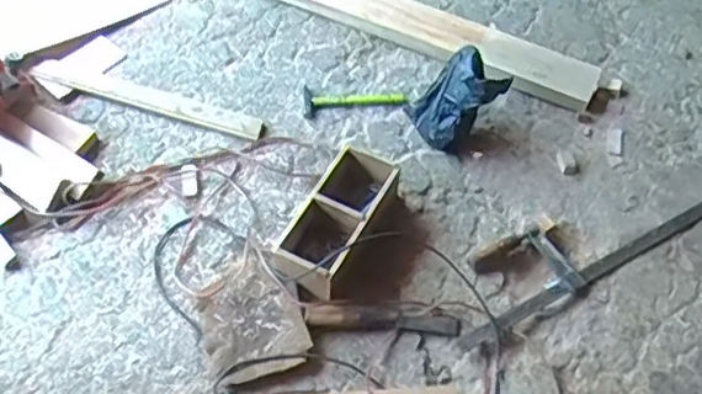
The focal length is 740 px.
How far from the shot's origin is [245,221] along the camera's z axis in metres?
1.488

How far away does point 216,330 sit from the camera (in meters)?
1.333

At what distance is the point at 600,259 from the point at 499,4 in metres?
0.735

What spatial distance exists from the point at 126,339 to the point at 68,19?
929mm

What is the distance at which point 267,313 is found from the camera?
1.341 m

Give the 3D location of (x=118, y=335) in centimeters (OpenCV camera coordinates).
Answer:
(-42.4, 25.3, 135.2)

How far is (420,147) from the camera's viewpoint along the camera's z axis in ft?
5.245

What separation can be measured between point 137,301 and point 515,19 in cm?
111.8

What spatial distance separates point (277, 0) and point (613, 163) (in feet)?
2.894

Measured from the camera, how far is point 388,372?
1322 mm

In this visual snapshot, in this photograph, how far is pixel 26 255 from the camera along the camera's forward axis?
143.2 centimetres

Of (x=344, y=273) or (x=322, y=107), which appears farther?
(x=322, y=107)

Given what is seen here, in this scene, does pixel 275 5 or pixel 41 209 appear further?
pixel 275 5

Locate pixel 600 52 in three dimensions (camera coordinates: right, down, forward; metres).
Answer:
(0.595, -0.345, 1.764)

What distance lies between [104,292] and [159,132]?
388 mm

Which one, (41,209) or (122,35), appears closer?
(41,209)

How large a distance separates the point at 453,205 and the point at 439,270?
0.181 meters

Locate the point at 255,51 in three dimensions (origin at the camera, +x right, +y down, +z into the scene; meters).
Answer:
(-0.225, -0.345, 1.746)

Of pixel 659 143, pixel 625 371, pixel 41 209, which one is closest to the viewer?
pixel 625 371

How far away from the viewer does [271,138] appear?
1.607 meters

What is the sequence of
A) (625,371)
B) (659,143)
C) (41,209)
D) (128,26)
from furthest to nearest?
(128,26) → (659,143) → (41,209) → (625,371)

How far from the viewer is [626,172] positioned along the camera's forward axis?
1.574 metres

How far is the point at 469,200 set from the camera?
1546mm
